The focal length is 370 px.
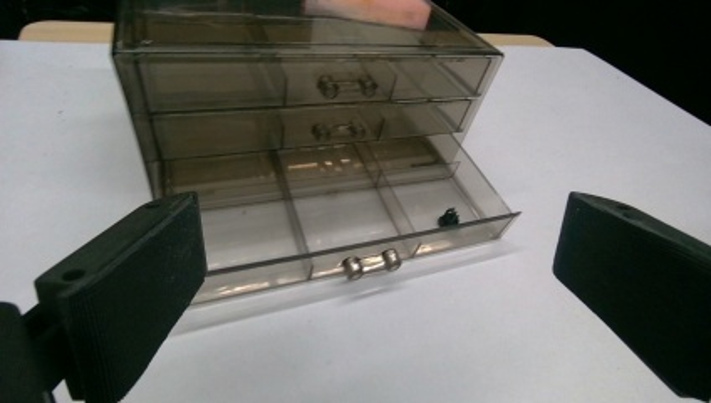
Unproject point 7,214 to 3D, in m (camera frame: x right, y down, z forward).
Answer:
(-0.207, 0.007, 0.215)

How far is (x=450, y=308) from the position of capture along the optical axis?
22.6 centimetres

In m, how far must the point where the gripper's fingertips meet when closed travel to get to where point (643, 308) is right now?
0.065

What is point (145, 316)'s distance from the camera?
0.222ft

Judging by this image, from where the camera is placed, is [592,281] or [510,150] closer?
[592,281]

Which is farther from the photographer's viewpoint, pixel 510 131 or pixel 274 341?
pixel 510 131

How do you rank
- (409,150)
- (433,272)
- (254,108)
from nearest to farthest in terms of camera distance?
(254,108), (433,272), (409,150)

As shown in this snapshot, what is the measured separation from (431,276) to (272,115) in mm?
144

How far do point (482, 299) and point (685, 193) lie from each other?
0.975 ft

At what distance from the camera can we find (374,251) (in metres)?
0.218

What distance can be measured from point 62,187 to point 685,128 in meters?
0.680

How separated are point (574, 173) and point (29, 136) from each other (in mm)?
460

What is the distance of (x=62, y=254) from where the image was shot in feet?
0.672

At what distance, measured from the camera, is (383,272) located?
0.235 m

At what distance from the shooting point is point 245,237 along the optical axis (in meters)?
0.233

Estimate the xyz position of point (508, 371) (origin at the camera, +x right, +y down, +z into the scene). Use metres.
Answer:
(0.087, 0.096, 0.204)

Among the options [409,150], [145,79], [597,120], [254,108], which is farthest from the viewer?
[597,120]

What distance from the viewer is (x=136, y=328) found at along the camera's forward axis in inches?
2.57

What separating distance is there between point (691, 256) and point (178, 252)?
0.322 ft

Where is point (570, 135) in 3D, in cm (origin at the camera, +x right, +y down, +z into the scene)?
(24.2, -7.5, 40.6)

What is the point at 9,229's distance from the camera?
0.209m

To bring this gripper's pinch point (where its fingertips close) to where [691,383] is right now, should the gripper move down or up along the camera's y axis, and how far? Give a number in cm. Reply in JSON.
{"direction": "down", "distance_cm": 3.0}

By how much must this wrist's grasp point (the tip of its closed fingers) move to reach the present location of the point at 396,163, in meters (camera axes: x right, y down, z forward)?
(0.025, -0.034, 0.199)

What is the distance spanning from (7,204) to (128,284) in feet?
0.765

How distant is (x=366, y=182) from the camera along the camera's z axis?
0.288 meters

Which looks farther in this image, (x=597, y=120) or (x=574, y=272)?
(x=597, y=120)

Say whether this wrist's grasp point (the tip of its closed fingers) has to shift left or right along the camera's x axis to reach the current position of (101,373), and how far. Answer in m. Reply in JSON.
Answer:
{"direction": "left", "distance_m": 0.051}
